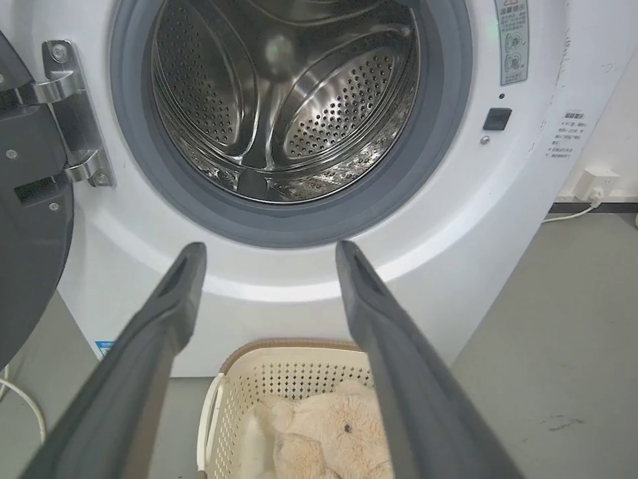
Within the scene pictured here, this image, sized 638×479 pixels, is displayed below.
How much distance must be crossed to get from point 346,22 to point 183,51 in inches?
6.92

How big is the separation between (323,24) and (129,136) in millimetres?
230

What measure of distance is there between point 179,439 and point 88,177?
0.445 m

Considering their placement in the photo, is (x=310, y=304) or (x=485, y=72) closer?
(x=485, y=72)

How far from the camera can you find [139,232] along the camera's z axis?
37.2 centimetres

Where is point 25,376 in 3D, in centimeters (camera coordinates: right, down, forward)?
(-55.0, 26.0, 53.7)

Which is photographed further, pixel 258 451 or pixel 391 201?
pixel 258 451

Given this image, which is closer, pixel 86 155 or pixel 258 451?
pixel 86 155

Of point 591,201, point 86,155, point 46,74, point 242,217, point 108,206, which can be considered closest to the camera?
point 46,74

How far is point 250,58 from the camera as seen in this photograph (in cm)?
34.8

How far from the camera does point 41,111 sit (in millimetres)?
235

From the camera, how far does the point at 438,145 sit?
0.353 m

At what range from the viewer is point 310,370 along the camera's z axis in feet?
1.744

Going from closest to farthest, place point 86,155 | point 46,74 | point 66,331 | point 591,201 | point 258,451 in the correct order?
point 46,74 < point 86,155 < point 258,451 < point 66,331 < point 591,201

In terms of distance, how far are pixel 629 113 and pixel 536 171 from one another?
2.974 feet

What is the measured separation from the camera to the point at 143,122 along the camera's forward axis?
0.968 feet

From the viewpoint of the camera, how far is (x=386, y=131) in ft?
1.305

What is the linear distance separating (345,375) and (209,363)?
226 millimetres

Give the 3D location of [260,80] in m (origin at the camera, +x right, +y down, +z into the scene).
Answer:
(-0.070, -0.186, 0.366)

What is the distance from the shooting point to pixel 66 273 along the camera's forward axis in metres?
0.373

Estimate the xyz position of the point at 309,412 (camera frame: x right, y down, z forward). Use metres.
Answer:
(-0.015, 0.219, 0.413)

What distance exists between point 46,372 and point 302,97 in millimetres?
669

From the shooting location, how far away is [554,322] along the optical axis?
0.784 metres
